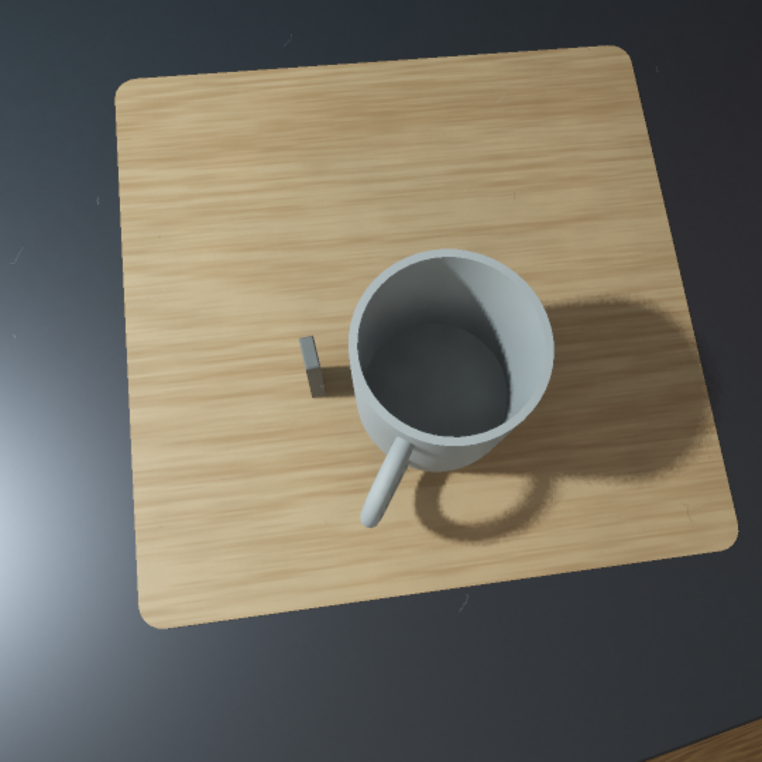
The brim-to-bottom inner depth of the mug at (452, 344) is 9.0 cm.
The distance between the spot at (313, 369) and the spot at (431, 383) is 8.4 cm.
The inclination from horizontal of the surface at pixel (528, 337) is 88°.
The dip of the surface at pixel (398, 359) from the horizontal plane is 0°.
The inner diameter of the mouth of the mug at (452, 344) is 9.0 cm.
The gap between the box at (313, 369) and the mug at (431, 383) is 1.6 cm.
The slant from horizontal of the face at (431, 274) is 88°.
